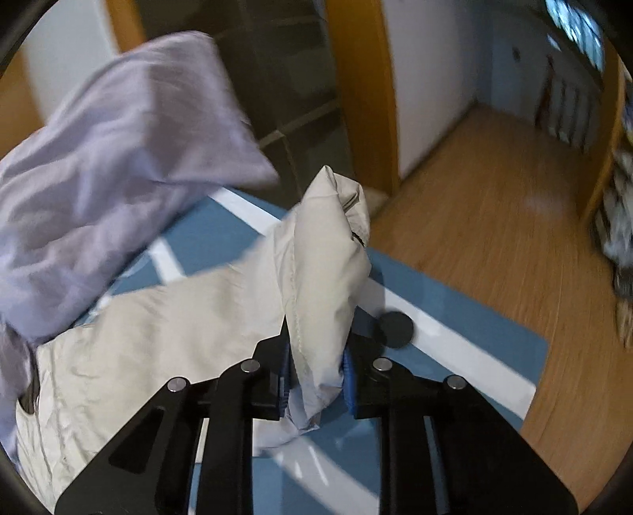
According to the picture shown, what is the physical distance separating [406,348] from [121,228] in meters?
0.392

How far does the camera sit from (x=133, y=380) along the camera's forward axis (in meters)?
0.154

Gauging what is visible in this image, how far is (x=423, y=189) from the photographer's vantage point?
1331 mm

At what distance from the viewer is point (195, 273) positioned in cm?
26.7

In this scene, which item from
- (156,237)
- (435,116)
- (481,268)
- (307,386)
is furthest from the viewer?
(435,116)

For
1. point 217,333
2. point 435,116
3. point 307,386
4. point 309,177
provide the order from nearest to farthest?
point 307,386
point 217,333
point 309,177
point 435,116

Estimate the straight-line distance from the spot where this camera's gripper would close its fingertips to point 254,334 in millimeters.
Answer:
76

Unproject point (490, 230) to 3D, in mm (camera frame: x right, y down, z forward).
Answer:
(939, -148, 1063)

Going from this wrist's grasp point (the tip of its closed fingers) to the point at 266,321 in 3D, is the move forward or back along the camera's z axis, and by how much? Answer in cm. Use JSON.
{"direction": "forward", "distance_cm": 5.3}

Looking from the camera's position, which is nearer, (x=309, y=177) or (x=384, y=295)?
(x=384, y=295)

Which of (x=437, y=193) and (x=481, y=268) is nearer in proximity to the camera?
(x=481, y=268)

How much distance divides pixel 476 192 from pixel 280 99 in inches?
49.04

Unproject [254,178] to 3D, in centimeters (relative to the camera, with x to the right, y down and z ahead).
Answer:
(-10.7, -13.7, 39.8)

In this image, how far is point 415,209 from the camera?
1.241 m

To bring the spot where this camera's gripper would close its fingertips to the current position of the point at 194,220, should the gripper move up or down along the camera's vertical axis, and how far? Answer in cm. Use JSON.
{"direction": "up", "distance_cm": 9.4}

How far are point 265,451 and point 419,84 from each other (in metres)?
1.564

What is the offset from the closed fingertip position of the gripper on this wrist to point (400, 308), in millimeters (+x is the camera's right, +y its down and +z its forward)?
(71, 7, 68)

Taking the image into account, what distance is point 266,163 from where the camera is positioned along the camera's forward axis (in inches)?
16.54

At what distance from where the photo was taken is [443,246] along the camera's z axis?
106.3 centimetres

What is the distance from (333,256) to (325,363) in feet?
0.148

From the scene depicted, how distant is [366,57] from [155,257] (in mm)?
1098

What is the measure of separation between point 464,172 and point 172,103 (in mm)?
1709

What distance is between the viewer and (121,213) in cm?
27.2

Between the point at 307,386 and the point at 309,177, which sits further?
the point at 309,177

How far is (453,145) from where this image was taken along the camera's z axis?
1606mm

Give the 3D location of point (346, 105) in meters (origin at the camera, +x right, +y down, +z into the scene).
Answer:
(0.154, -0.780, 1.065)

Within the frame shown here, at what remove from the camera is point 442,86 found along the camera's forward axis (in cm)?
127.3
